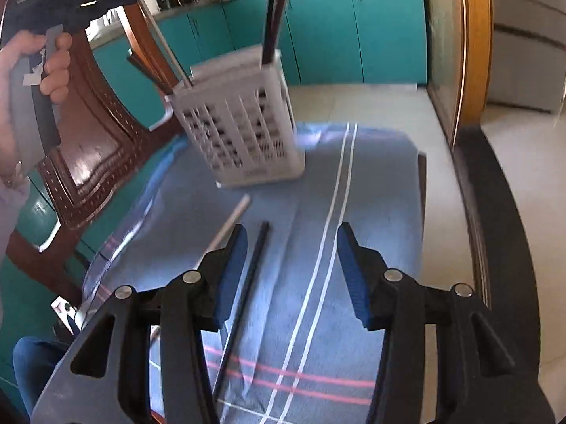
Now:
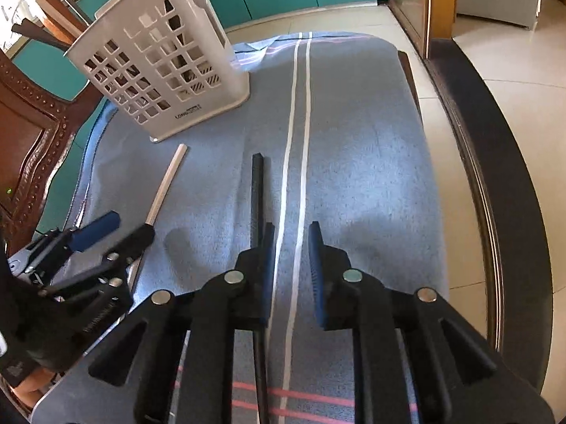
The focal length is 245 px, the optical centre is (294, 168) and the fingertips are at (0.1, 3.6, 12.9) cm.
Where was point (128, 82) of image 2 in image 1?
[216, 138]
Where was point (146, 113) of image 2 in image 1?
[222, 164]
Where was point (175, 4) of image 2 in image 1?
[267, 94]
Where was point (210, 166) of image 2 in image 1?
[266, 220]
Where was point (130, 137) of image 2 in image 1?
[197, 176]
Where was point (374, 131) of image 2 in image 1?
[388, 217]
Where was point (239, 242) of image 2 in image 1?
[284, 278]
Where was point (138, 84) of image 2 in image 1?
[223, 141]
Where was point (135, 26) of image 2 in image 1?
[234, 100]
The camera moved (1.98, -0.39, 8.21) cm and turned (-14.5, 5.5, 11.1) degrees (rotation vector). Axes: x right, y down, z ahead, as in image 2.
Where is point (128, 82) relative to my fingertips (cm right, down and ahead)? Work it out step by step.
Same point in image 1: (216, 138)
Lens distortion: too large to triangulate
Estimated depth ≈ 18.1 cm
Right of the camera ≈ -15.7 cm
Down from the camera ≈ -8.2 cm
From the fingertips = (right, down, depth) − fingertips = (-15.7, -8.2, 18.1) − (0.1, 3.6, 12.9) = (-15.8, -11.8, 5.2) cm
Between the fingers? no
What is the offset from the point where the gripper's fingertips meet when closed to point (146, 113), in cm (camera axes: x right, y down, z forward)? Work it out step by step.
Same point in image 1: (222, 164)
Lens distortion: too large to triangulate
Estimated depth ≈ 21.8 cm
Right of the camera ≈ -15.6 cm
Down from the camera ≈ -5.9 cm
From the fingertips = (right, down, depth) − fingertips = (-15.6, -5.9, 21.8) − (0.1, 3.6, 12.9) = (-15.7, -9.5, 8.9) cm
Between the fingers? no
